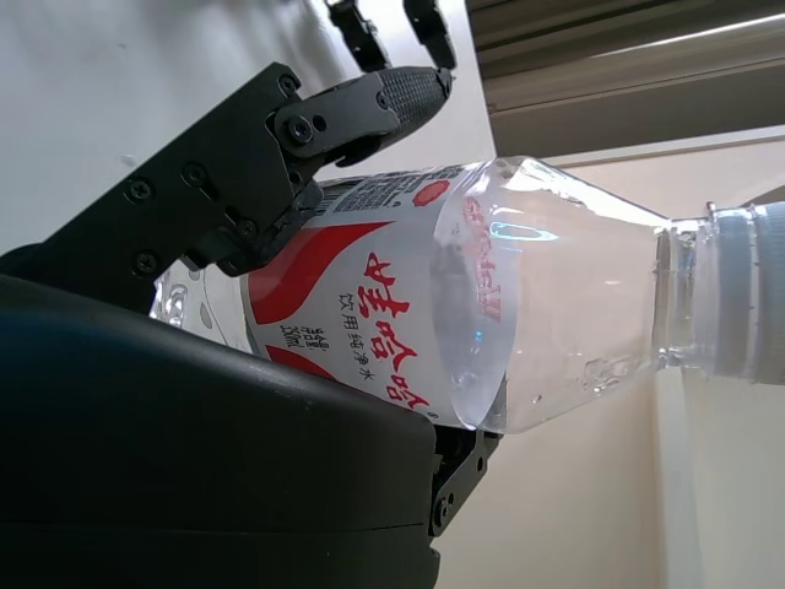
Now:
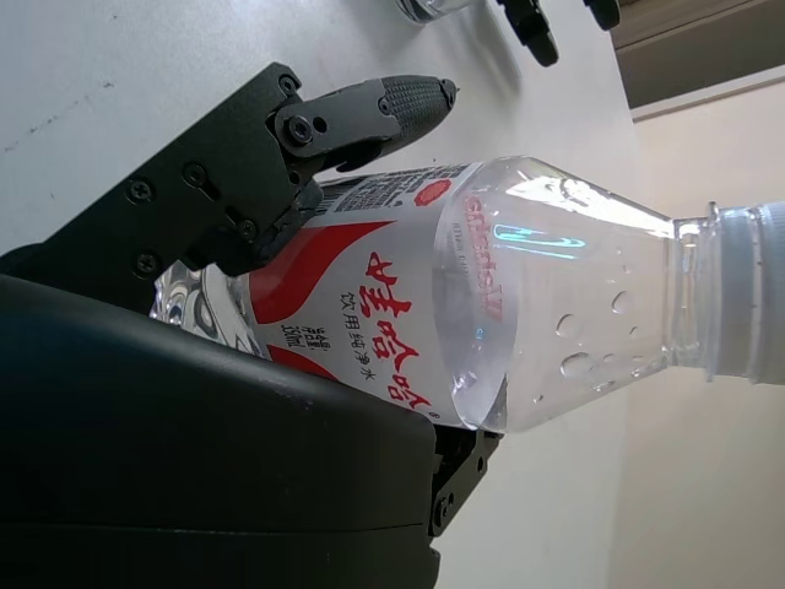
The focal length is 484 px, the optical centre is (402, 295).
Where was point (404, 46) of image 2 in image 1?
[179, 25]
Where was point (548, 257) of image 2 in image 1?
moved
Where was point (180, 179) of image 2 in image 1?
on the gripper
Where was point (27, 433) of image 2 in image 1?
on the gripper
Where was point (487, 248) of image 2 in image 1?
moved
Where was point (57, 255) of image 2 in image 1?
on the gripper
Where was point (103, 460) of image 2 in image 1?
on the gripper
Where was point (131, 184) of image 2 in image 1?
on the gripper
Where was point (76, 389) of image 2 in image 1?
on the gripper
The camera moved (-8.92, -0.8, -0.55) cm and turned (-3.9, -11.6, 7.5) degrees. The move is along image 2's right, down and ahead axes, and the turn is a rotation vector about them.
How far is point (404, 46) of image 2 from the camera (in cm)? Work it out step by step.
Match in image 1: (179, 25)
Lens distortion: small
Corrected for the turn = (179, 25) rotated by (3.9, 11.6, -7.5) degrees = (250, 27)
Parallax in x = 250 - 404 = -154 px
Pixels from centre = 250 - 402 = -152 px
Depth = (focal length * move right - pixels from centre * move ahead) / parallax = (484 * (-8.92) - (-152) * (-0.55)) / (-154) = (-4317.28 - 83.6) / (-154) = -4400.88 / (-154) = 28.6 cm
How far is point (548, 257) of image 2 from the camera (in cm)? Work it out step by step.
Match in image 1: it moved, so can't triangulate
Depth by eye ~ 9.0 cm
